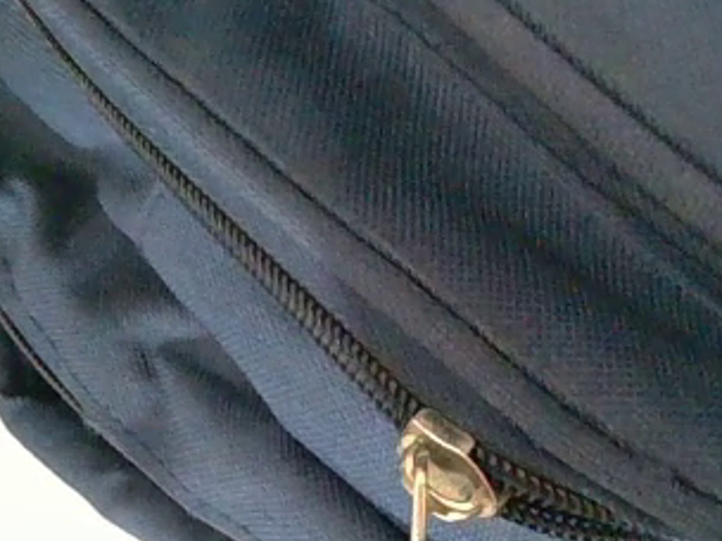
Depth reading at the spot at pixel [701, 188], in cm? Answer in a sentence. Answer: The spot at pixel [701, 188] lies at roughly 10.2 centimetres from the camera.
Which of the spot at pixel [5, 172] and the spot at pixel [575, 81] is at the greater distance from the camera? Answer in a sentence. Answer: Between the spot at pixel [5, 172] and the spot at pixel [575, 81], the object deeper in the scene is the spot at pixel [5, 172].
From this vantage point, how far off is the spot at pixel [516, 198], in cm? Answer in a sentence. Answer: From the lens, the spot at pixel [516, 198] is about 11.1 centimetres away.
